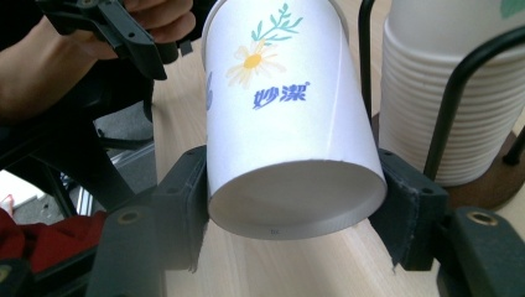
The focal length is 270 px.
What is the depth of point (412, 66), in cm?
12.8
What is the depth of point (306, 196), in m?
0.07
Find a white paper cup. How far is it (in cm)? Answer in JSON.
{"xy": [297, 186], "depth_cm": 6.6}
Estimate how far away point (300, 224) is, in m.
0.09
